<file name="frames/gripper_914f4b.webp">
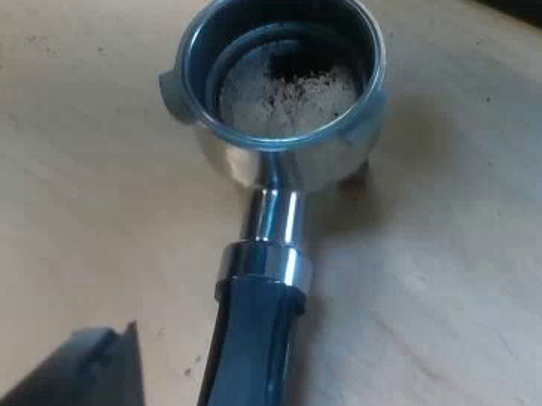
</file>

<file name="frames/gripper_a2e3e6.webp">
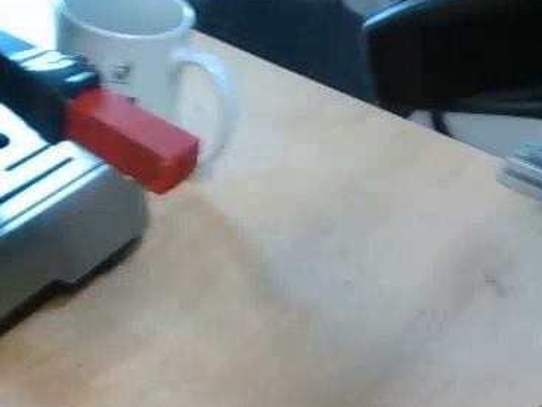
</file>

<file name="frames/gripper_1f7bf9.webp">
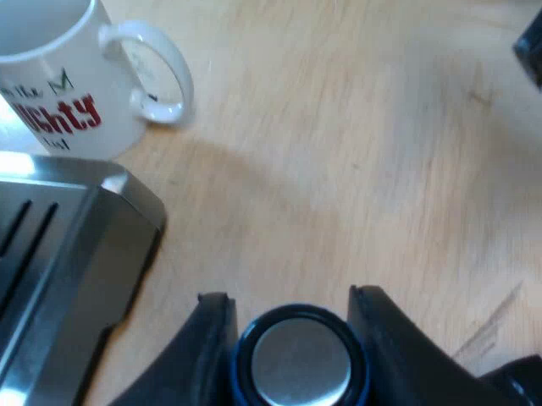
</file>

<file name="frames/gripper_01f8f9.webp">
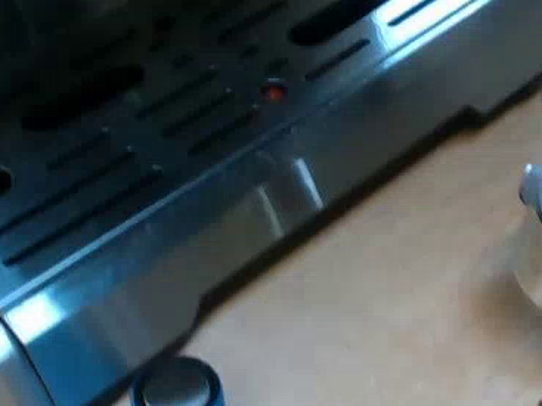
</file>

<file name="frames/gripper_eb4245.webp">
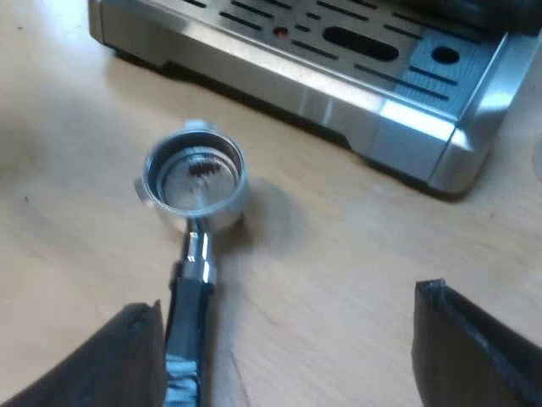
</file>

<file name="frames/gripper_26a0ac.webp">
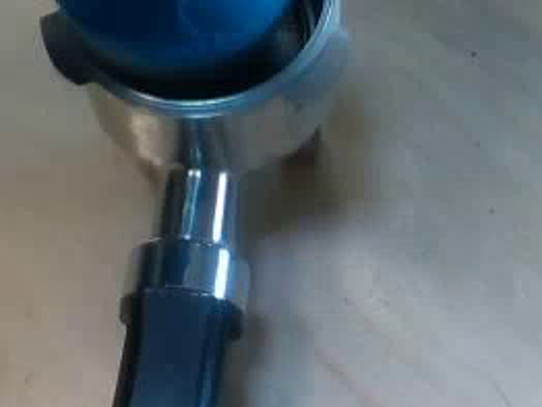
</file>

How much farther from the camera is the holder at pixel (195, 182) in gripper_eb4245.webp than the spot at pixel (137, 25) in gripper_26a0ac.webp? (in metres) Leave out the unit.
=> 0.07
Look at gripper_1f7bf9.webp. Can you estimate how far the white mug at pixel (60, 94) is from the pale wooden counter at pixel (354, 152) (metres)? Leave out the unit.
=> 0.18
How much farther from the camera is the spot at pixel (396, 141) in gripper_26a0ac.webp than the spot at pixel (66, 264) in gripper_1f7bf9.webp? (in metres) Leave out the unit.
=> 0.07
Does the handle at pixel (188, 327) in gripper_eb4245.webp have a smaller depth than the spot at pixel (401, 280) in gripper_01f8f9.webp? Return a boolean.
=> True
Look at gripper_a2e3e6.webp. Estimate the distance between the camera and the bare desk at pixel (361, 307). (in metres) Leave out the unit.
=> 0.51
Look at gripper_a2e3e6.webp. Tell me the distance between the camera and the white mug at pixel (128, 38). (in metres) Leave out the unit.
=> 0.51
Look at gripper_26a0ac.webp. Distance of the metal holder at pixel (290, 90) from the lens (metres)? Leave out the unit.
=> 0.25
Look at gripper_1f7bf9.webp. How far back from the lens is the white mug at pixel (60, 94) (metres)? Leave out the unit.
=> 0.30
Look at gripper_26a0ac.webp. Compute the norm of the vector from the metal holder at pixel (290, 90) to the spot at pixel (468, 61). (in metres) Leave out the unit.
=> 0.10
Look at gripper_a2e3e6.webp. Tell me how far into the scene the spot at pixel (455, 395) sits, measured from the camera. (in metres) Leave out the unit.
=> 0.46
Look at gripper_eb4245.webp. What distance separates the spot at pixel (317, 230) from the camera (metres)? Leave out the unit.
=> 0.35
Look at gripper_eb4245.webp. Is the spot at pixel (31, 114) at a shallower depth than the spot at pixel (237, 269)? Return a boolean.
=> False
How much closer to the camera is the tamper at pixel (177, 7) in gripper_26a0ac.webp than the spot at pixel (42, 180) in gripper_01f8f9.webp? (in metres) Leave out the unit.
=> 0.09
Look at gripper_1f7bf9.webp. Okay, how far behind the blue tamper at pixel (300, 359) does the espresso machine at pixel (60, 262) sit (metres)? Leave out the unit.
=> 0.15
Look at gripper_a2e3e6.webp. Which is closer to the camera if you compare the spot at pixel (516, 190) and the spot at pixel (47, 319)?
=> spot at pixel (47, 319)
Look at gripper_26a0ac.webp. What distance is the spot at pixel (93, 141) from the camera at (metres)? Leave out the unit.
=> 0.32
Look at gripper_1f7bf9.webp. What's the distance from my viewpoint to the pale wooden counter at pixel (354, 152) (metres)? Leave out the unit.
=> 0.33
